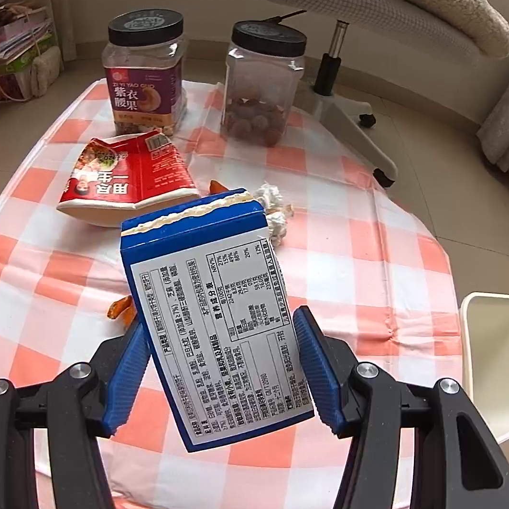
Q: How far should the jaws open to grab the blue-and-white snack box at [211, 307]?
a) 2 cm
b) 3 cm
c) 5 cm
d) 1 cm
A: c)
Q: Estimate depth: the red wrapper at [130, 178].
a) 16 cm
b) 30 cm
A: b)
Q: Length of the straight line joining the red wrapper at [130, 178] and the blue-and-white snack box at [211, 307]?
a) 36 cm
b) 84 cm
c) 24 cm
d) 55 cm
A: c)
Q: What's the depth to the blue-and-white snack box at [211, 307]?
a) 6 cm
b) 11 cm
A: b)
